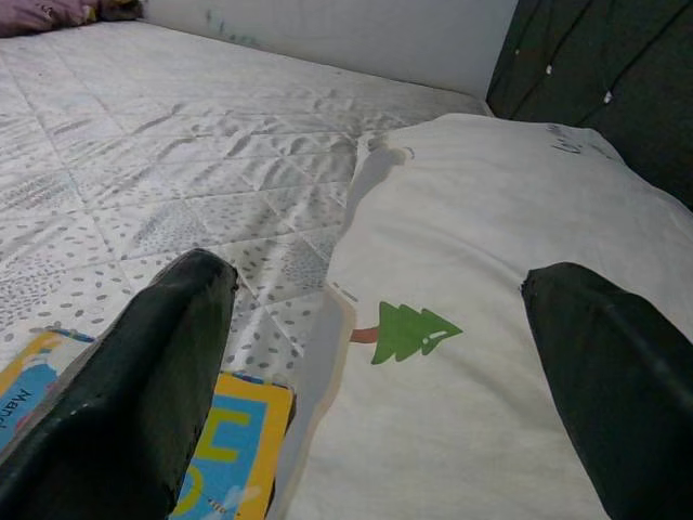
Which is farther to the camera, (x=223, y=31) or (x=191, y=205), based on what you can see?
(x=223, y=31)

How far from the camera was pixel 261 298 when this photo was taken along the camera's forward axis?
1.370ft

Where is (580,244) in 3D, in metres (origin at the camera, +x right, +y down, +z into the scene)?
(0.132, -0.007, 0.248)

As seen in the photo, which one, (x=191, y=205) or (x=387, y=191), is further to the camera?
(x=191, y=205)

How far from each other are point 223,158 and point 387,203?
0.393 metres

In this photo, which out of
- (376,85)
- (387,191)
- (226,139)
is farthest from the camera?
(376,85)

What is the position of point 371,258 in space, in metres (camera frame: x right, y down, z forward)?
(0.018, 0.001, 0.294)

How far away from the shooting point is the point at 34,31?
1015 millimetres

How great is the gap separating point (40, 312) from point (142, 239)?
12.4 centimetres

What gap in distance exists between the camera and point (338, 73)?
1250mm

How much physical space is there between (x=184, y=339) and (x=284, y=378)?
0.289 meters

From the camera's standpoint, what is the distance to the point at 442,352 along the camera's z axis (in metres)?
0.206

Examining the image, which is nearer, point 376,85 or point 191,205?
point 191,205

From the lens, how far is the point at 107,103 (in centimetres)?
75.1

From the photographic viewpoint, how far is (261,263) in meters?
0.463

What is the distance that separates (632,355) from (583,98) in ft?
2.424

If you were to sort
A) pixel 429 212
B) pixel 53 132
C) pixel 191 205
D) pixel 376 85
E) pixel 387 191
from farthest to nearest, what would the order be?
pixel 376 85 → pixel 53 132 → pixel 191 205 → pixel 387 191 → pixel 429 212

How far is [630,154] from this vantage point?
1.744 ft

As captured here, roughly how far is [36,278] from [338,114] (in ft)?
2.252

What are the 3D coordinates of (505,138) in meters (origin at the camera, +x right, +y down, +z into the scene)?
(0.143, -0.106, 0.397)

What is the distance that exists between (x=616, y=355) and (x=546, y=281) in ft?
0.087

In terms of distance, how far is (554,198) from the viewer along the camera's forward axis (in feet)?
0.953

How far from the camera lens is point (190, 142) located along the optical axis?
682 millimetres
